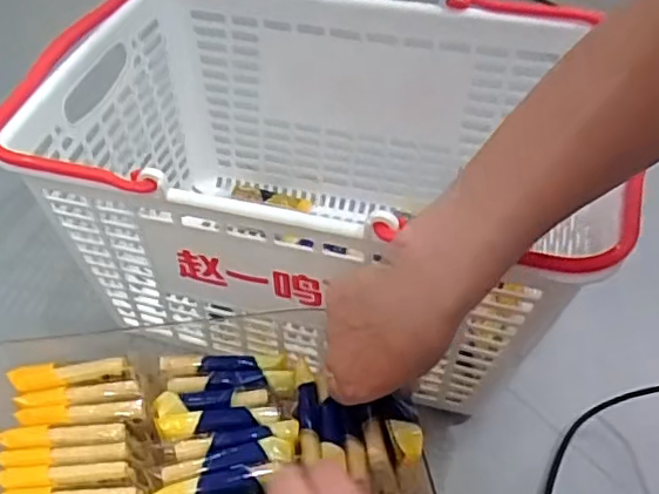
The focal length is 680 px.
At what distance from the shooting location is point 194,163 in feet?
2.851

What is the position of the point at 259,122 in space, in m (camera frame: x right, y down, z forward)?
(-0.086, -0.147, 0.815)

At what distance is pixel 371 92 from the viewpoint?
0.750m

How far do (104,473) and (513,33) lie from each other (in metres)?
0.514

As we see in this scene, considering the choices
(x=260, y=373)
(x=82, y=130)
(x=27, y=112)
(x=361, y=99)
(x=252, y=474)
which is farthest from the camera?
(x=361, y=99)

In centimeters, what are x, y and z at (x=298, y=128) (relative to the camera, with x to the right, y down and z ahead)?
(-4.0, -13.8, 80.6)

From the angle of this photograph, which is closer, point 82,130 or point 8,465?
point 8,465

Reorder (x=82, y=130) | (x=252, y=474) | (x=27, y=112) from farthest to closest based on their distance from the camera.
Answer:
(x=82, y=130) → (x=27, y=112) → (x=252, y=474)

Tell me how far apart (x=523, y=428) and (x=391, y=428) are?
224 mm

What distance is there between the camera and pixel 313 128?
803 millimetres

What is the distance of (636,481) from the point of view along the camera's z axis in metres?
0.582

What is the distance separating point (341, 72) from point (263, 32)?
9.7 centimetres

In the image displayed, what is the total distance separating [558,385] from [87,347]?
53.6 centimetres

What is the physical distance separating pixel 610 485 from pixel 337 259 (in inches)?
12.30

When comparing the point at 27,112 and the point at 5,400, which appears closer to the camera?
the point at 5,400

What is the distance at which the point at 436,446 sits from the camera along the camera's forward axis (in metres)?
0.624

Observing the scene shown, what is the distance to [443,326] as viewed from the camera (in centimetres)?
37.6

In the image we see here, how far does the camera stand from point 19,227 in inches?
32.51

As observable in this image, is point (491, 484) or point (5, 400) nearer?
point (5, 400)

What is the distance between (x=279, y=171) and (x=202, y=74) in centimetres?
14.9

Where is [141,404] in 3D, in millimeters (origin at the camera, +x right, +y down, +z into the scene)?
(-135, 112, 472)

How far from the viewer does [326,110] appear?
2.566 feet

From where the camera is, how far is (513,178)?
0.359m
